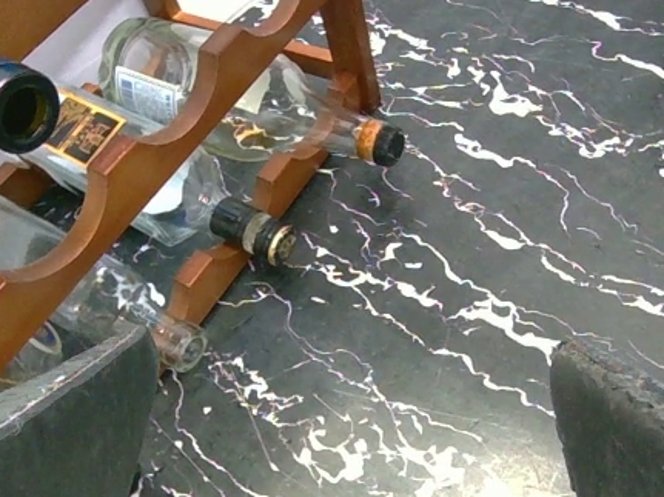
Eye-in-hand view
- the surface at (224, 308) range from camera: 46.8 cm
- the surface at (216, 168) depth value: 49.1 cm
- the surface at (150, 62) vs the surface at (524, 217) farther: The surface at (150, 62)
